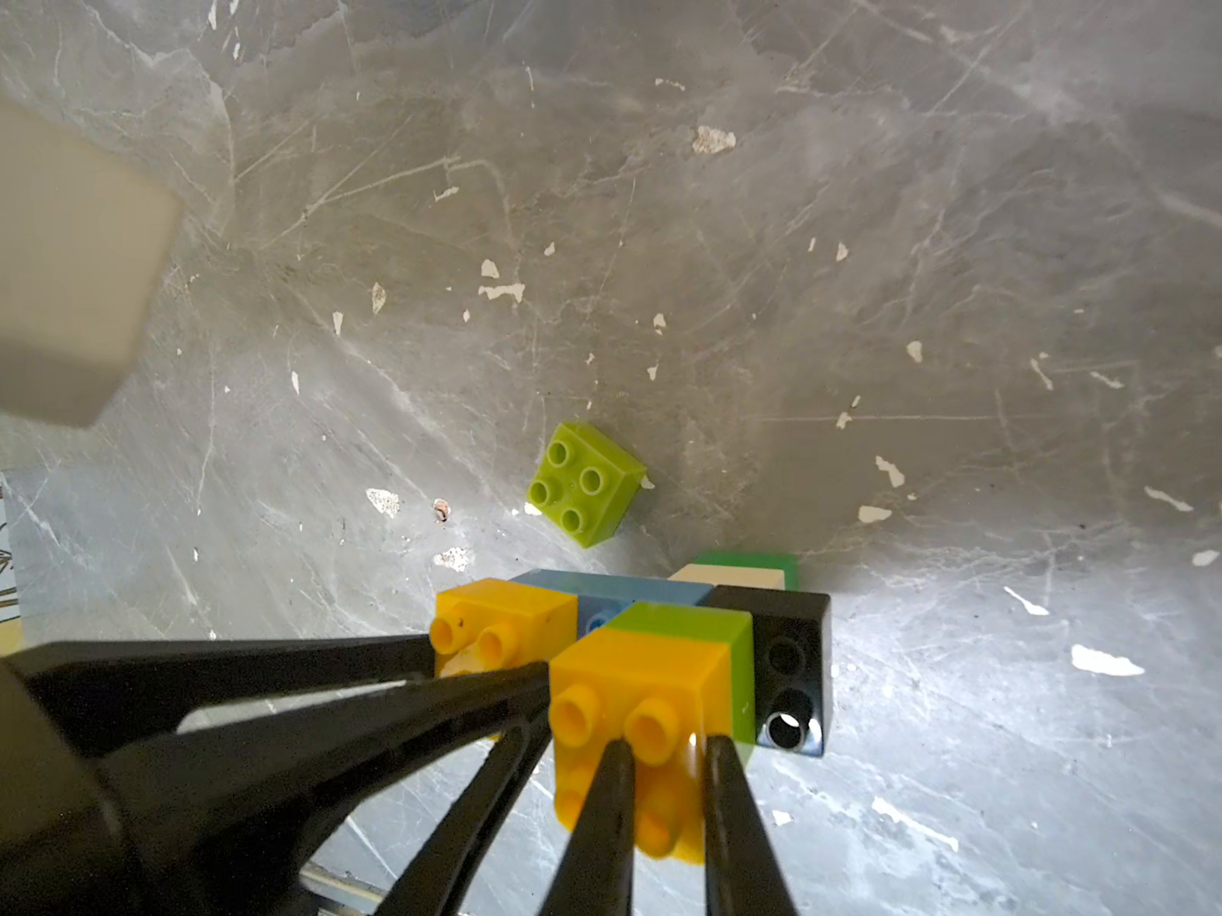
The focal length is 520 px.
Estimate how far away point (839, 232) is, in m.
0.15
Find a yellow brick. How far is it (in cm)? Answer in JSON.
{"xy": [501, 626], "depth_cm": 12.5}
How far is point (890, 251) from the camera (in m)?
0.15
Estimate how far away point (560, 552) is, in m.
0.20
